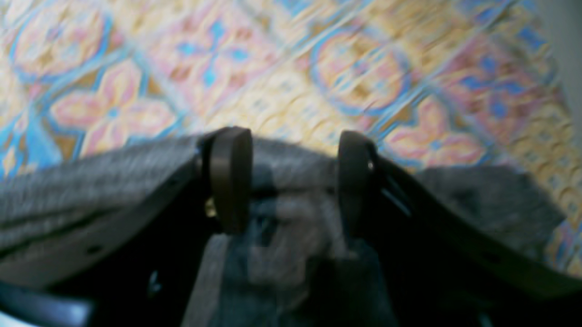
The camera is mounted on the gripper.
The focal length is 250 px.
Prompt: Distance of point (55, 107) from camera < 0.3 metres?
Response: yes

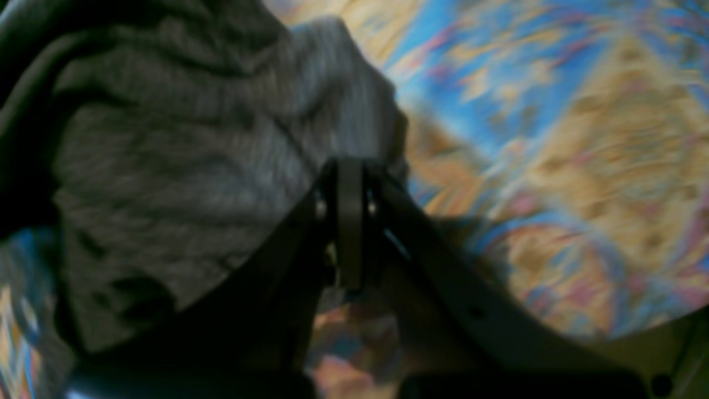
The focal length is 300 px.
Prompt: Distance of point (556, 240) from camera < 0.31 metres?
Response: yes

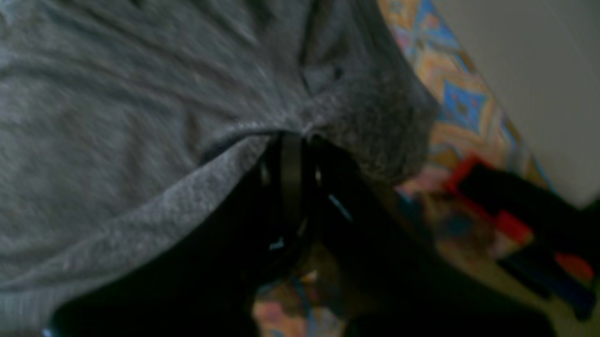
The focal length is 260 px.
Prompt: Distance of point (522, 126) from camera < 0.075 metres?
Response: no

